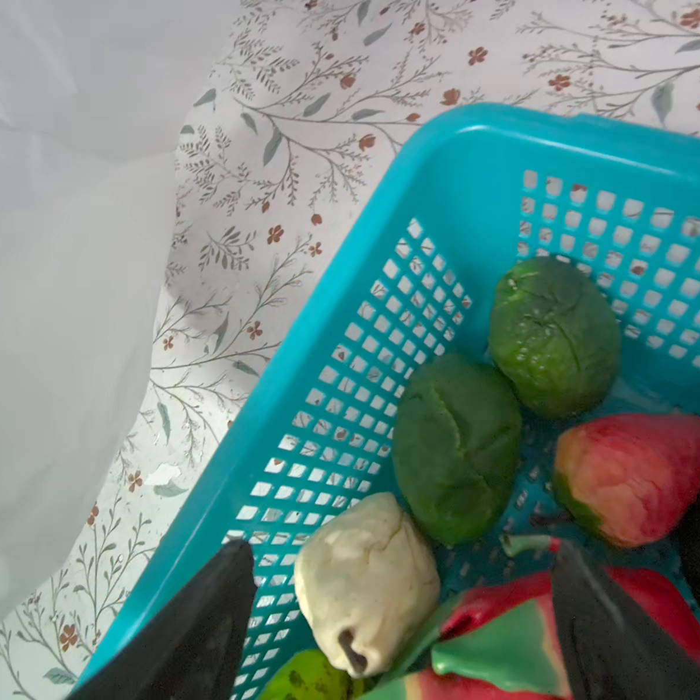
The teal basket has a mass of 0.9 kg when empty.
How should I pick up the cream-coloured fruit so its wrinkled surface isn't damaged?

Grip it gently around its widest part and avoid squeezing hard.

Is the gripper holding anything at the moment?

It doesn't appear to be

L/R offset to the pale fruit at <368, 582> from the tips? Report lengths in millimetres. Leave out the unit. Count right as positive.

-12

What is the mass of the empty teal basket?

The empty teal basket has a mass of 0.9 kg.

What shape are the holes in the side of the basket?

Roughly square

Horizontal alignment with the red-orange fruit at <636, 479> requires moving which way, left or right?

right

